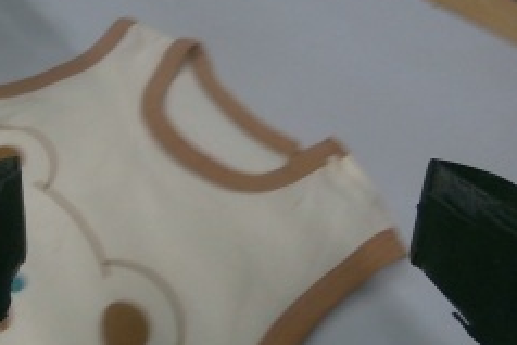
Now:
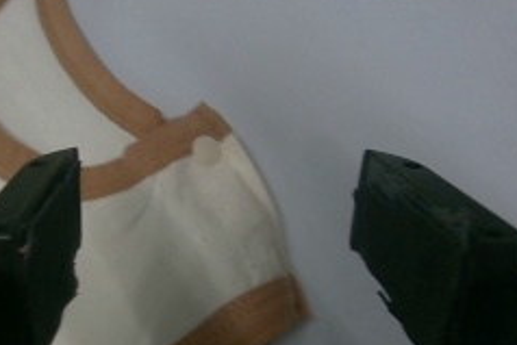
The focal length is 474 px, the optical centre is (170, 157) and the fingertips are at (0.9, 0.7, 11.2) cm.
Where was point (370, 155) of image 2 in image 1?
[438, 164]
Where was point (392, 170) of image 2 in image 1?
[469, 182]
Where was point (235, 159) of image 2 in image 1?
[354, 167]
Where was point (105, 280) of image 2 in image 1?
[281, 236]
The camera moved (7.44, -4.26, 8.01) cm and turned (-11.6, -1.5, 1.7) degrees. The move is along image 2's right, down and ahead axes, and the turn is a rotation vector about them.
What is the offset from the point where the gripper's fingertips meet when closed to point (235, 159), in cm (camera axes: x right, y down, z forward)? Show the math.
Same point in image 1: (354, 167)
Lens distortion: small
With the camera's turn undone = (354, 167) rotated by (11.6, 1.5, -1.7) degrees = (371, 64)
Shift in x = 371 − 235 = 136 px
Pixels from centre = 371 − 170 = 201 px
Depth = (focal length × move right − pixels from centre × move ahead) ÷ shift = (474 × 7.44 − 201 × 8.01) ÷ 136 = (3526.56 − 1610.01) ÷ 136 = 1916.55 ÷ 136 = 14.1 cm
Right of the camera = (x − centre x) × depth ÷ focal length = (235 − 170) × 14.1 ÷ 474 = 1.9 cm
Down from the camera = (y − centre y) × depth ÷ focal length = (159 − 157) × 14.1 ÷ 474 = 0.1 cm
Offset = (right, down, depth) − fingertips = (1.9, 0.1, 14.1) − (0.9, 0.7, 11.2) = (1.0, -0.6, 2.9) cm
If I closed now, would that point be between the fingertips? no
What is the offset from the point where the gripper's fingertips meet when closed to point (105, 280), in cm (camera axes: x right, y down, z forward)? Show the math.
Same point in image 1: (281, 236)
Lens distortion: small
With the camera's turn undone = (281, 236) rotated by (11.6, 1.5, -1.7) degrees = (294, 136)
Shift in x = 294 − 105 = 189 px
Pixels from centre = 294 − 170 = 124 px
Depth = (focal length × move right − pixels from centre × move ahead) ÷ shift = (474 × 7.44 − 124 × 8.01) ÷ 189 = (3526.56 − 993.24) ÷ 189 = 2533.32 ÷ 189 = 13.4 cm
Right of the camera = (x − centre x) × depth ÷ focal length = (105 − 170) × 13.4 ÷ 474 = -1.8 cm
Down from the camera = (y − centre y) × depth ÷ focal length = (280 − 157) × 13.4 ÷ 474 = 3.5 cm
Offset = (right, down, depth) − fingertips = (-1.8, 3.5, 13.4) − (0.9, 0.7, 11.2) = (-2.7, 2.8, 2.2) cm
If I closed now, would that point be between the fingertips? no
